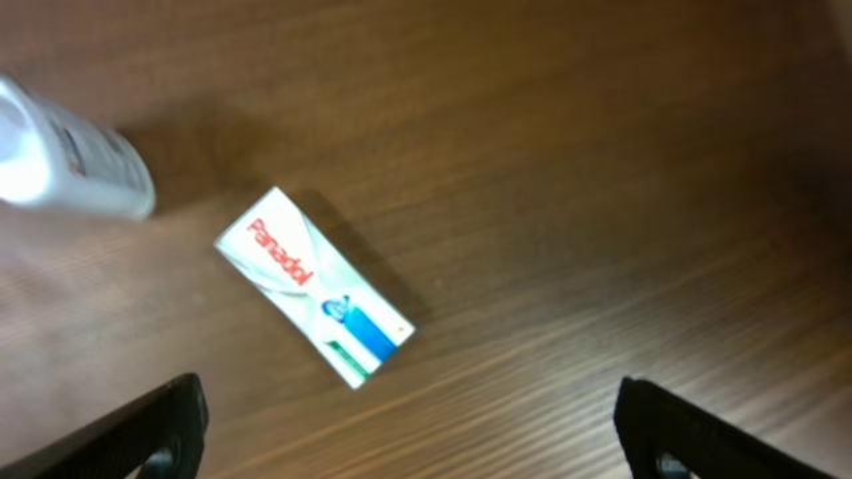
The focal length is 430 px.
(1) Going by the picture, should the bottle at pixel (72, 166) be shifted right or left to make it less off-centre?
a: left
b: right
Solution: b
(2) If you removed whichever of the white printed packet at pixel (273, 244) or the bottle at pixel (72, 166) is further left in the image, which would remain?
a: the white printed packet
b: the bottle
Solution: a
(3) After a vertical flip (top swapped with bottom), which half of the image would the white printed packet at pixel (273, 244) be in, right or left?
a: right
b: left
Solution: b
